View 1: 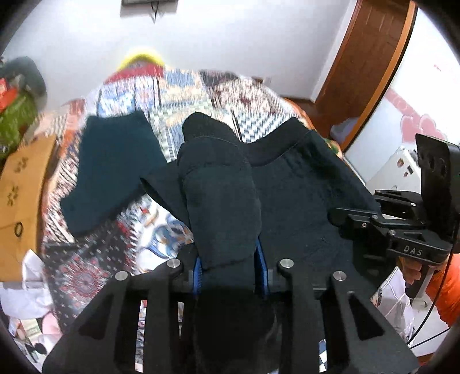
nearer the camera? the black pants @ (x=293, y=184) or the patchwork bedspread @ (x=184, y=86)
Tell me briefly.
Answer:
It's the black pants.
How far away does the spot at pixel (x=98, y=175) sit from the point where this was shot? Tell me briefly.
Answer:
The depth is 11.6 inches.
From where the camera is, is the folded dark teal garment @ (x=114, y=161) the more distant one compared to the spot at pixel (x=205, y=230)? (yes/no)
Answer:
yes
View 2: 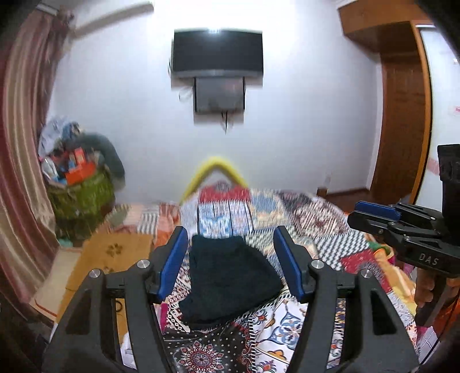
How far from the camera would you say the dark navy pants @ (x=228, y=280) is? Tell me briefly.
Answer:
Close to 17.0 inches.
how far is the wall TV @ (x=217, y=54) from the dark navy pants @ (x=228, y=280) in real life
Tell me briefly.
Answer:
About 57.8 inches, straight-line.
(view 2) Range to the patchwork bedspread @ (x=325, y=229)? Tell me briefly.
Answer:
About 24.2 inches from the camera.
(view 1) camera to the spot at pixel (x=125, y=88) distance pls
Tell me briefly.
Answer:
About 17.9 inches from the camera.
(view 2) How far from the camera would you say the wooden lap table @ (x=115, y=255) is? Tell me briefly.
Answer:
The depth is 21.7 inches.
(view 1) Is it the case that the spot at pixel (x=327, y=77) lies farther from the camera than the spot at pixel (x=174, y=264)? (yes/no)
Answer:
yes
